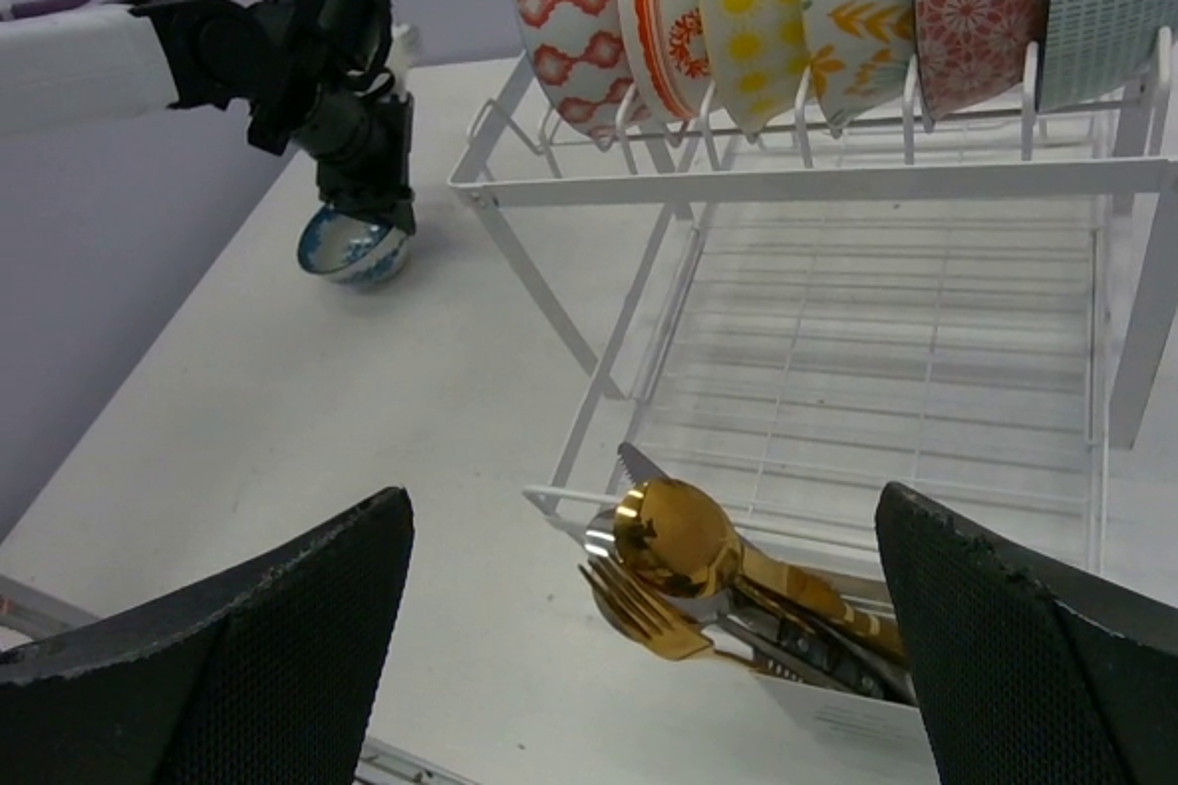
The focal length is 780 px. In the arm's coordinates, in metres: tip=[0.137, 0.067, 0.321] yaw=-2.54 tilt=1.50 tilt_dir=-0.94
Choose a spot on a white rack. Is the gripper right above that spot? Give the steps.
White rack: pixel (877, 311)
Spot straight below the gripper: (862, 765)
Offset right in the picture: about 0.053 m
Offset up in the picture: about 0.285 m
Picture right, in the arm's axes = (cos(yaw), sin(yaw)) = (cos(-2.54), sin(-2.54)) = (-0.824, -0.566)
Picture up, in the arm's axes = (-sin(yaw), cos(yaw)) = (0.566, -0.824)
Move = offset right * picture right + offset up * picture up = 0.053 * (-0.824, -0.566) + 0.285 * (0.566, -0.824) = (0.118, -0.265) m
Goal = tip + move = (0.137, 0.067) + (0.118, -0.265) = (0.255, -0.198) m
Length of the move = sqrt(0.118^2 + (-0.265)^2) = 0.290 m
Lined up (within 0.02 m)? 0.290 >= 0.02, so no
